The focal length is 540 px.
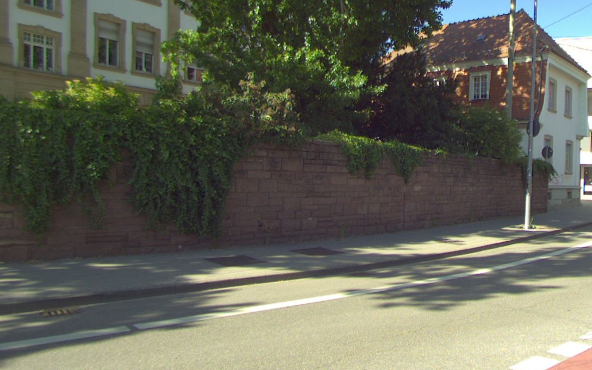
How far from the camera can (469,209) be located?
1892 cm

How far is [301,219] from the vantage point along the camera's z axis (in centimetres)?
1295

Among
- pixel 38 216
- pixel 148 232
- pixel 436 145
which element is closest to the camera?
pixel 38 216

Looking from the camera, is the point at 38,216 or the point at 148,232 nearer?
the point at 38,216

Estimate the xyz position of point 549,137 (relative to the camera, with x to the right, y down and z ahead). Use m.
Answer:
(13.91, -2.53, 28.08)

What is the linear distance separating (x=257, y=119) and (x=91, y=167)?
11.9 feet

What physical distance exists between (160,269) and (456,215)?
11912 millimetres

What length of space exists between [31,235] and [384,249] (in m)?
6.76

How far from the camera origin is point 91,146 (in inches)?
399

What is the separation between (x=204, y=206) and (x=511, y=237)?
858 centimetres

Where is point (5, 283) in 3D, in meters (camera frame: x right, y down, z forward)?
(-3.98, 1.32, 8.11)

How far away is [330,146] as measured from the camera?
1345 cm

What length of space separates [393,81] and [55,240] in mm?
12255

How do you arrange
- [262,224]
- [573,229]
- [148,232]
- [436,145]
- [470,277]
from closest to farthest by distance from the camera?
[470,277], [148,232], [262,224], [573,229], [436,145]

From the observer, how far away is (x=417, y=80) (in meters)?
20.4

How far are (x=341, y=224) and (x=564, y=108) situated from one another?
21582 mm

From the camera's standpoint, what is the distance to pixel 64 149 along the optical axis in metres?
9.97

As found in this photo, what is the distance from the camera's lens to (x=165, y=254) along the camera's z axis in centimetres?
1051

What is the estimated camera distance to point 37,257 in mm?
9908

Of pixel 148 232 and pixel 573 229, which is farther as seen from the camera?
pixel 573 229

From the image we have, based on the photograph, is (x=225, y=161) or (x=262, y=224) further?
(x=262, y=224)

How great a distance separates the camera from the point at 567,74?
29.6m

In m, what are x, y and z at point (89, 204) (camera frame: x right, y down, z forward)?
(-3.64, 0.34, 10.26)
